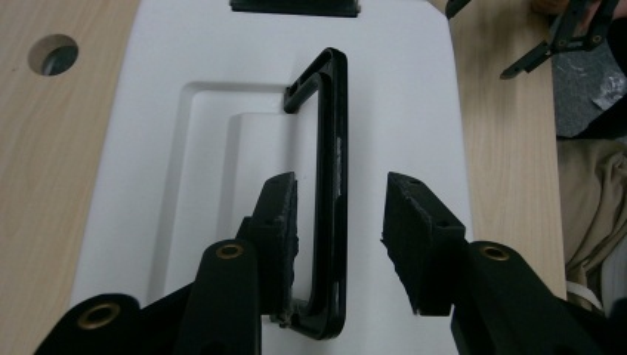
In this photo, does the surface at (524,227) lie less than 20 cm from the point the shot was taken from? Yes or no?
no
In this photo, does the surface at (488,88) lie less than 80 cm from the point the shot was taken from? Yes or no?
yes
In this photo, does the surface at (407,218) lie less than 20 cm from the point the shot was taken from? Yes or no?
yes
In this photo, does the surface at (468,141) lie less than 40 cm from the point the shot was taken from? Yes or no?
yes
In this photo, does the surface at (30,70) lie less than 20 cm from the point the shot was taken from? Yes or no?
no
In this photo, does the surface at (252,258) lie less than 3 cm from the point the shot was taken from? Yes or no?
no
